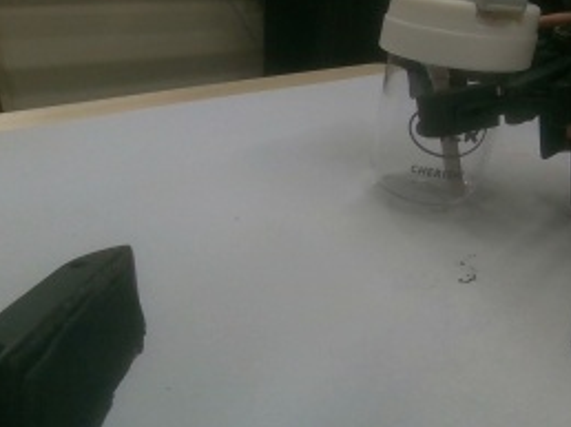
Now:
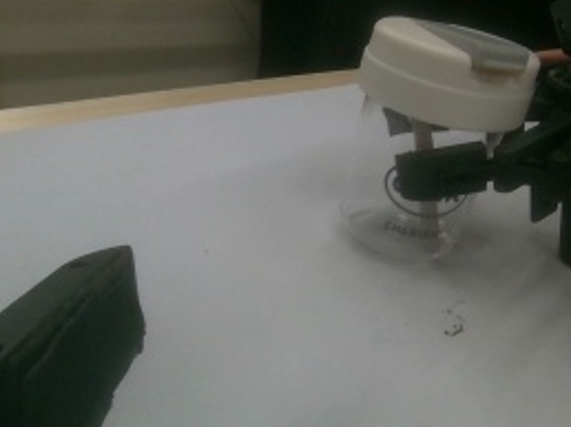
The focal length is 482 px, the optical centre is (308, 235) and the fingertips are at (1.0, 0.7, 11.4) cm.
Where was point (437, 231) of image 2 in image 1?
[459, 172]
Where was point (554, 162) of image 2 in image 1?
[557, 88]
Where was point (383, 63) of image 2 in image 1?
[401, 20]
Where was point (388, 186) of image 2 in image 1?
[412, 132]
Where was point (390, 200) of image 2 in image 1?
[415, 144]
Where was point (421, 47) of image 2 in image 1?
[433, 1]
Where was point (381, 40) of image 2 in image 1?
[399, 2]
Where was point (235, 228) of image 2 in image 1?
[262, 198]
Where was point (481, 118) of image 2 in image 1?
[490, 58]
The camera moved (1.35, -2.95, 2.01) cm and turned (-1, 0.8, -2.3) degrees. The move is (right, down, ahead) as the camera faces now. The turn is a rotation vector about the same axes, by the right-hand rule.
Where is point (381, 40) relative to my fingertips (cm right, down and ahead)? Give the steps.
Match in image 1: (399, 2)
Lens distortion: small
With the camera's turn undone = (399, 2) rotated by (1, -0.8, 2.3) degrees = (402, -4)
Disparity in y = -4 - 40 = -44 px
Pixels from centre = -4 - 235 = -239 px
Depth = (focal length * move down - pixels from centre * move ahead) / disparity = (482 * (-2.95) - (-239) * 2.01) / (-44) = (-1421.9 - (-480.39)) / (-44) = -941.51 / (-44) = 21.4 cm
Right of the camera = (x - centre x) * depth / focal length = (381 - 308) * 21.4 / 482 = 3.2 cm
Down from the camera = (y - centre y) * depth / focal length = (40 - 235) * 21.4 / 482 = -8.7 cm
From the fingertips = (right, down, depth) - fingertips = (3.2, -8.7, 21.4) - (1.0, 0.7, 11.4) = (2.2, -9.4, 10.0) cm
Between the fingers? no
